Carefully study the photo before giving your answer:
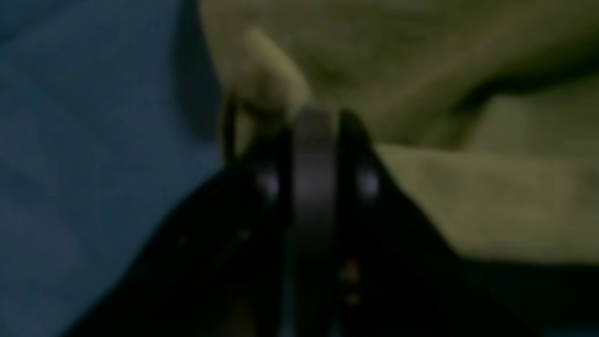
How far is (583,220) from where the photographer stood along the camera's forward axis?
0.414 ft

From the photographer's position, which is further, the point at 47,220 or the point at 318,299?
the point at 47,220

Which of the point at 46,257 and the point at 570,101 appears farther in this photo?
the point at 46,257

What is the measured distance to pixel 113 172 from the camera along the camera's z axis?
0.641 feet

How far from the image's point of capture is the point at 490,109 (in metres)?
0.142

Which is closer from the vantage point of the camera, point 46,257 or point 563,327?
point 563,327

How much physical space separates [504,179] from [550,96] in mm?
26

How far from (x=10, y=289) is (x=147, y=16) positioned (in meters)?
0.131

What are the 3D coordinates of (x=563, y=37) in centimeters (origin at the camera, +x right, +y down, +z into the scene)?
(6.5, -3.2, 13.1)

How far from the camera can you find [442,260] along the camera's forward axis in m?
0.069

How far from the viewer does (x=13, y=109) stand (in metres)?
0.214

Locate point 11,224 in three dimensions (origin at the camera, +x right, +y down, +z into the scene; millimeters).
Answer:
(-118, 23, 221)

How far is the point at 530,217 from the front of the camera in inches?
5.06

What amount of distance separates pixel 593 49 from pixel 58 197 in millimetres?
186

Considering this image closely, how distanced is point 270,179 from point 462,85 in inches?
3.09

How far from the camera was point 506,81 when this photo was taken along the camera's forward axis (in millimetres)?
140

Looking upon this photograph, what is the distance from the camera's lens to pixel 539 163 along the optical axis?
0.430 feet

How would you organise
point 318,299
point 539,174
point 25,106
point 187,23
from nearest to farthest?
point 318,299, point 539,174, point 187,23, point 25,106

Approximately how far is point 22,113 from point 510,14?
17.9cm

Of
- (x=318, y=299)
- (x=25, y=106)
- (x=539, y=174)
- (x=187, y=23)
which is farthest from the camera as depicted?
(x=25, y=106)

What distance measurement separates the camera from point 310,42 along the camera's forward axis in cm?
15.7

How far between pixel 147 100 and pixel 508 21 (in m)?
0.117

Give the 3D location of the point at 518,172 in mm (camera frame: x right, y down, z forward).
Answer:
(54, 1, 130)
